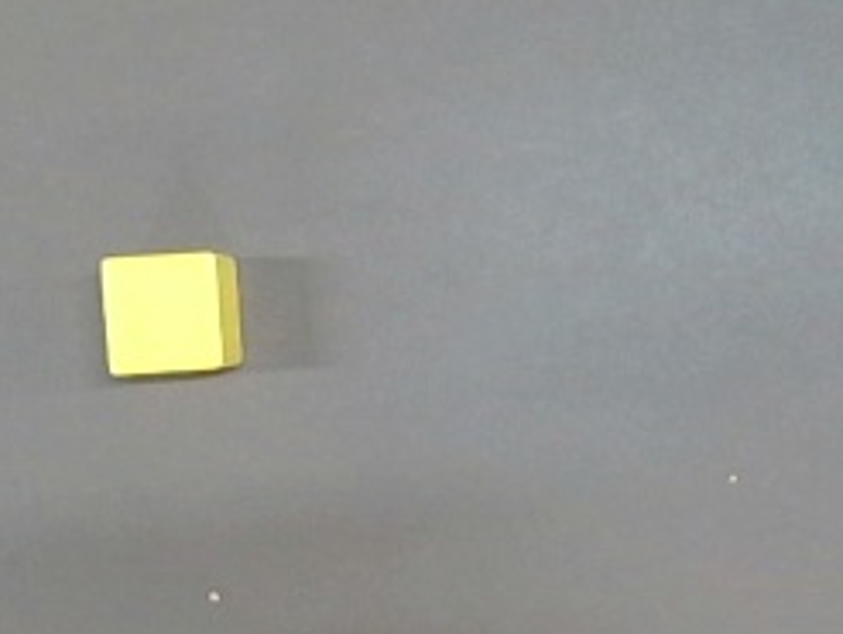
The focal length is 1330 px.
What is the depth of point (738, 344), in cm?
60.6
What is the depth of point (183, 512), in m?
0.618
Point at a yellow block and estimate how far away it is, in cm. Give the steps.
Position in the image: (173, 303)
Edge pixels: (104, 317), (237, 309)
Size in the image = sqrt((237 - 104)^2 + (317 - 309)^2) = 133 px
Physical size: about 5.6 cm
Depth = focal length * physical size / size in the image = 1330 * 5.6 / 133 = 56.0 cm
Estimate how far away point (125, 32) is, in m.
0.599
